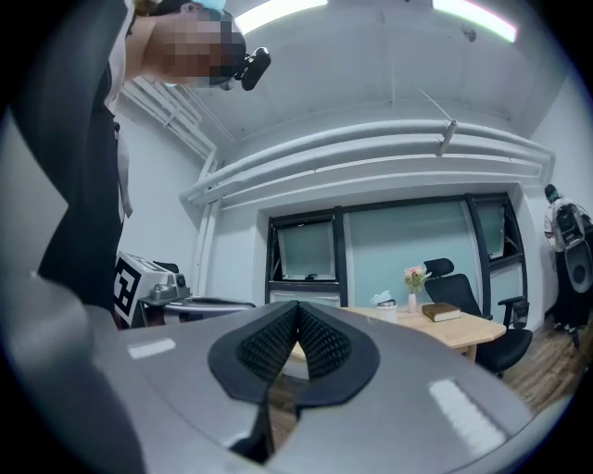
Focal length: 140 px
The distance between the lens and the spot at pixel (331, 300) is 4.6 ft.
The range from the camera to the spot at pixel (345, 220) is 5.2 ft.
Looking through the camera, the spot at pixel (255, 248) is about 5.1 ft away.
In camera coordinates, the spot at pixel (289, 196) has a depth of 5.1 ft.
The picture puts the spot at pixel (311, 170) at a depth of 4.4 ft.
The picture puts the spot at pixel (321, 190) at a depth of 4.7 ft.
